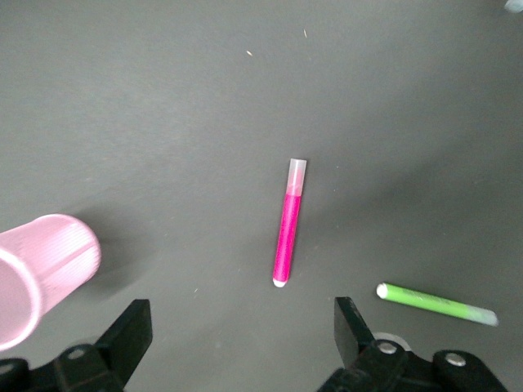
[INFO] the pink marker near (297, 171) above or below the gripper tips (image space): above
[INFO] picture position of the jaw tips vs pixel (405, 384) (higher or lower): higher
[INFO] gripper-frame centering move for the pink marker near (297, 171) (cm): right: 4.2; up: 7.7
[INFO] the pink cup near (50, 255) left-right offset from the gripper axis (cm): left: 17.1
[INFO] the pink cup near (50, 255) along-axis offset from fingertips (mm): 102
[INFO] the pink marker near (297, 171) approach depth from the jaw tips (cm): 15.5
